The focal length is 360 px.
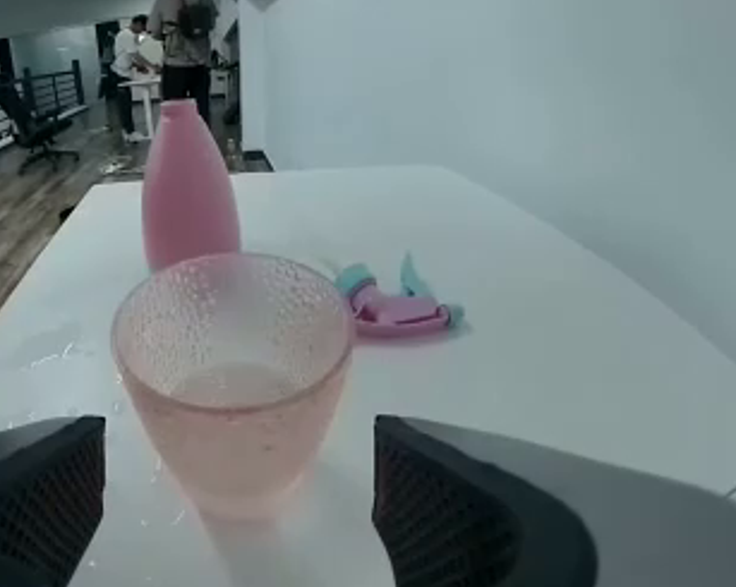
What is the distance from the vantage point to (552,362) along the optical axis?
0.911 ft

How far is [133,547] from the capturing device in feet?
0.417

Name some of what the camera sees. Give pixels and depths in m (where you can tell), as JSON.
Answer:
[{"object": "cup", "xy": [233, 398]}, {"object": "pink narrow-necked bottle", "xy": [188, 188], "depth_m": 0.229}]

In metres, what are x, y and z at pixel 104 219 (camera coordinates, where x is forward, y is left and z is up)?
(0.358, 0.316, 0.087)

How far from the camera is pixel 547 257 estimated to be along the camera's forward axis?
1.358 feet

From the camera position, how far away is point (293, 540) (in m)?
0.153

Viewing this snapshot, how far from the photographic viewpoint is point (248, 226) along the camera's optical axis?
15.31 inches

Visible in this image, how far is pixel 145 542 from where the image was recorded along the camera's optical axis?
13.1cm

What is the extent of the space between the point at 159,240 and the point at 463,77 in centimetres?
64.1

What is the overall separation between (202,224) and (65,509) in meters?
0.222

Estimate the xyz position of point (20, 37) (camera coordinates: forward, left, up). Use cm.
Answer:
(249.6, 419.1, 333.7)

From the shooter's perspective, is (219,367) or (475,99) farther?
(475,99)

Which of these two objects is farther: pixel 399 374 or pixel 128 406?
pixel 399 374

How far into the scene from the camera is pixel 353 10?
1001mm

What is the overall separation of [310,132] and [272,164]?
1371 mm

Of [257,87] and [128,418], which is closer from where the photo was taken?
[128,418]

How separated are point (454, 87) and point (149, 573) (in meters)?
0.803

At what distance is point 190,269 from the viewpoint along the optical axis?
12.8 cm
